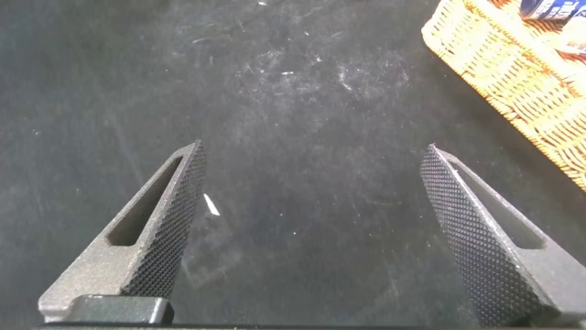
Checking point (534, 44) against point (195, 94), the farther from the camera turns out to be point (195, 94).
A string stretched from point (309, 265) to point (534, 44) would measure 24.2cm.
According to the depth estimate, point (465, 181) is 10.8cm from the camera.
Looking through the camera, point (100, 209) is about 25.4cm away.
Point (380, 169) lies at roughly 26.4cm from the camera.
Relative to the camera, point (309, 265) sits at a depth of 23.7cm.
